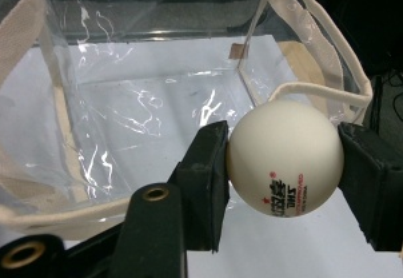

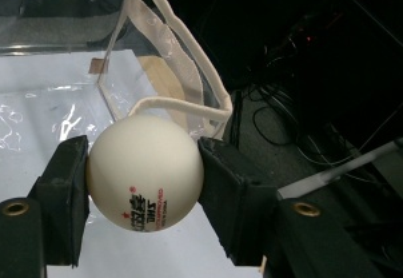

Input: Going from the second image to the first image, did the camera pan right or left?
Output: left
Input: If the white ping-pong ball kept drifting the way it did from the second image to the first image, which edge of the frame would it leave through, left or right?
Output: right
